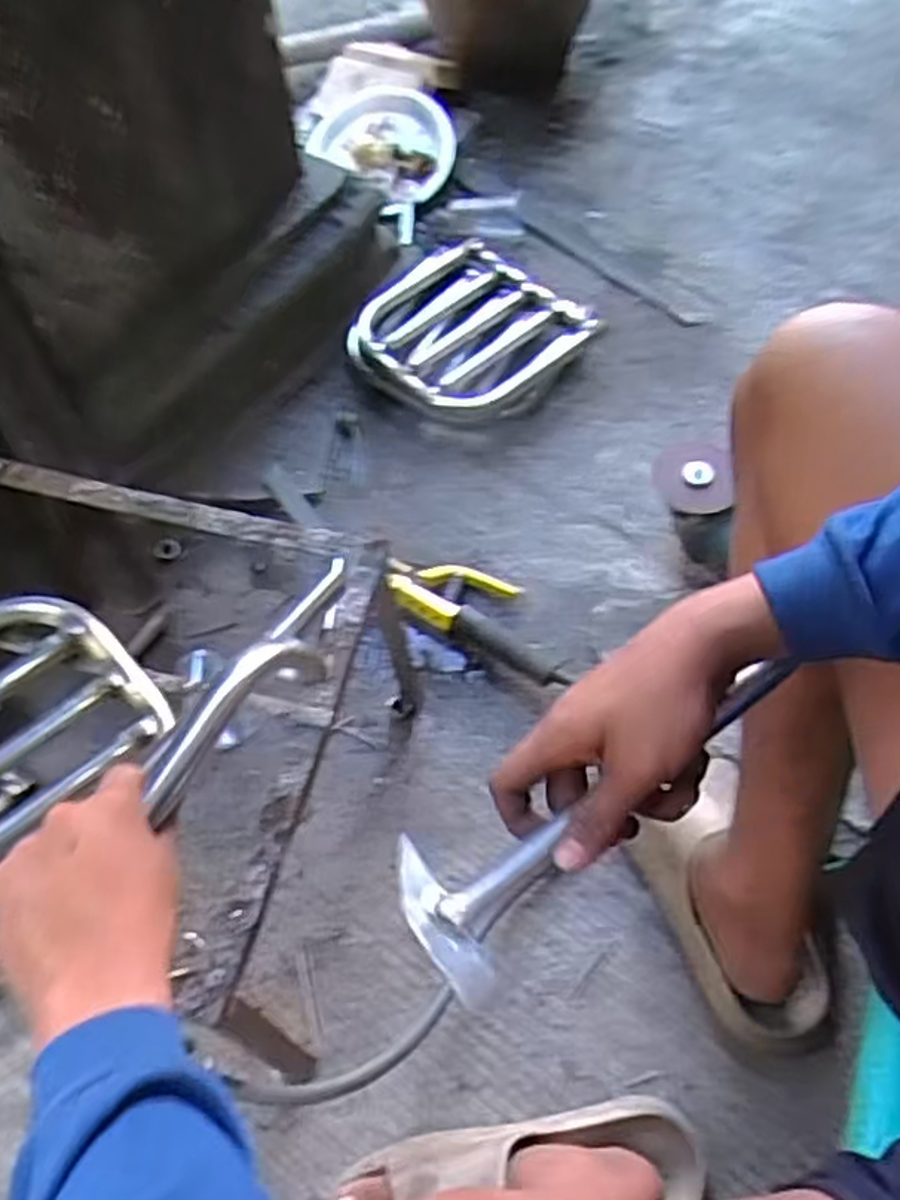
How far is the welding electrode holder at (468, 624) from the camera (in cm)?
101.2
